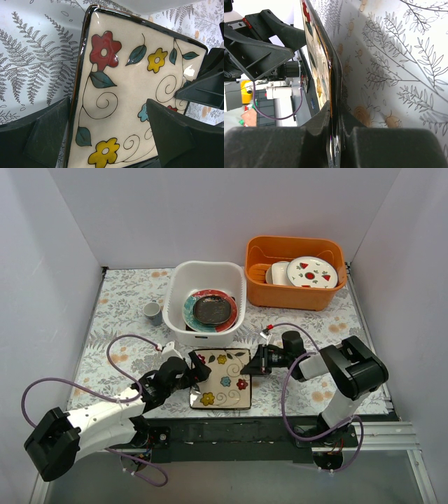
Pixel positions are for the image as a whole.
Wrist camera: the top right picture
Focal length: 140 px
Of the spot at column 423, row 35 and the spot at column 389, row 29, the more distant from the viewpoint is the spot at column 389, row 29.
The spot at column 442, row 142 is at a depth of 9.2 centimetres.
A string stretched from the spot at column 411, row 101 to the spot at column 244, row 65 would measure 23.2 centimetres.
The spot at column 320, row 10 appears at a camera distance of 29.4 centimetres.
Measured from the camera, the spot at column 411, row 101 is 11.2 centimetres away.
